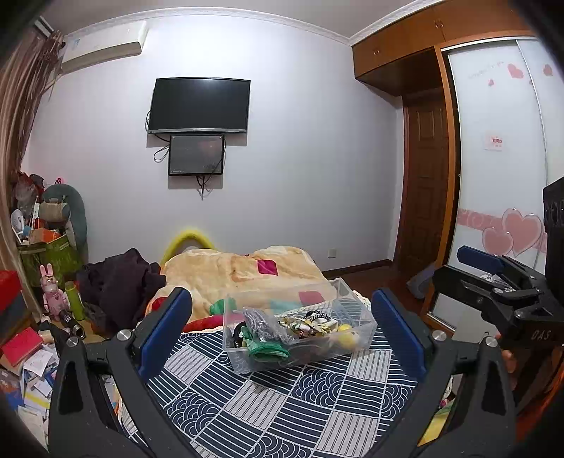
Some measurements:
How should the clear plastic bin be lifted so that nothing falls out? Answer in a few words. Keep it level, supporting both sides
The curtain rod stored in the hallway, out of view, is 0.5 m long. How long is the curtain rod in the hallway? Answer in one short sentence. The curtain rod is 0.5 m long.
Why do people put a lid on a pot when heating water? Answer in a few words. To keep the heat in
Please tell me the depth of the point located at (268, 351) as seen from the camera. Around 0.262m.
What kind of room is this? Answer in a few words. A cluttered bedroom
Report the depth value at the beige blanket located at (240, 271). Around 0.846m.
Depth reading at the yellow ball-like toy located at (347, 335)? Around 0.315m.
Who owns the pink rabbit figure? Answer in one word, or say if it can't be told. Unknown
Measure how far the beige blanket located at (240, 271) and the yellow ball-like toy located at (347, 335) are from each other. Around 0.599m.
